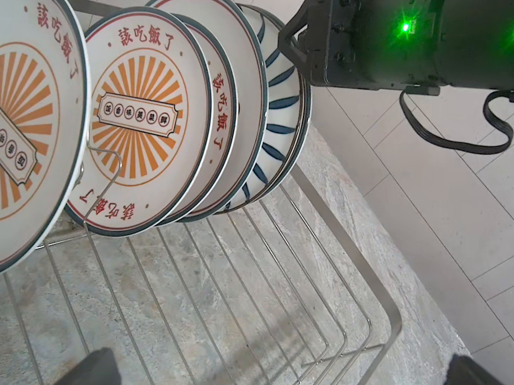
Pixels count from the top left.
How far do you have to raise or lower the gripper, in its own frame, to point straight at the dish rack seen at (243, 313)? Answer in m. Move 0.20 m down.
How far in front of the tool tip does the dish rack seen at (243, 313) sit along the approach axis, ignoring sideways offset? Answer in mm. About 204 mm along the axis.
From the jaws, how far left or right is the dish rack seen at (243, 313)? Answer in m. Maybe 0.04 m left.
